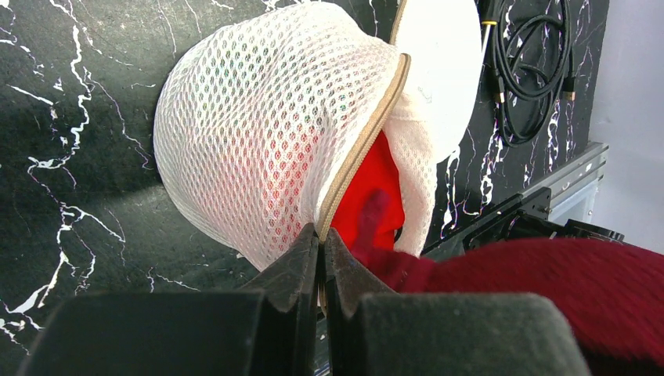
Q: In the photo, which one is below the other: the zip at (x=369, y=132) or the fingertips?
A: the fingertips
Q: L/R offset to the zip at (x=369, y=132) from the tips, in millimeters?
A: right by 20
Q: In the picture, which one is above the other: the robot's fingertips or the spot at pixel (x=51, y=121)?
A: the spot at pixel (x=51, y=121)
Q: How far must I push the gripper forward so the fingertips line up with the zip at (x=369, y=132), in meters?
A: 0.020
